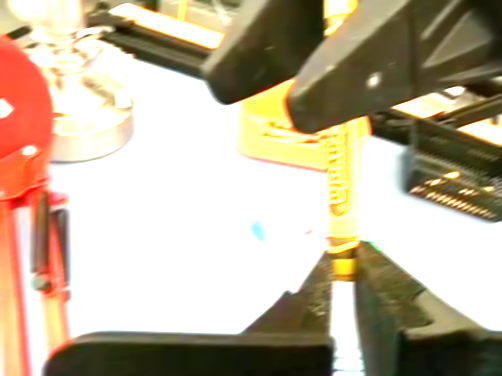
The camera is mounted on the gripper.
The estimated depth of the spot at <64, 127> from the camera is 36.3 centimeters.
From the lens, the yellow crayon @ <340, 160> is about 9.9 centimeters away.
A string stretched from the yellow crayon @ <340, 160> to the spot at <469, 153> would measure 47.7 centimeters.
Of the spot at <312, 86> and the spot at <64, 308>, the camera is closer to the spot at <312, 86>.
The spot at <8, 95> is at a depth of 28.6 centimeters.
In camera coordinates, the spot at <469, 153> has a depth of 48.2 centimeters.
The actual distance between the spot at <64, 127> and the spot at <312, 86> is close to 34.1 centimeters.
